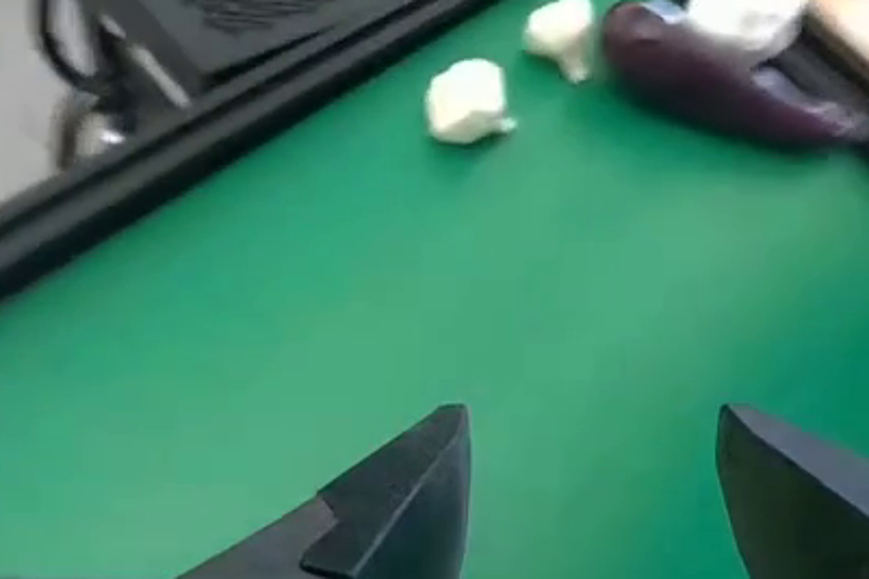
From the camera's viewpoint, should the garlic bulb located at 464,103 be moved left or right to close the sideways gap to the dark purple vegetable located at 670,68?
right
If you guide a person facing the camera toward the dark purple vegetable located at 670,68 by clock directions, with 12 straight ahead, is it closer to 3 o'clock or 9 o'clock?
9 o'clock
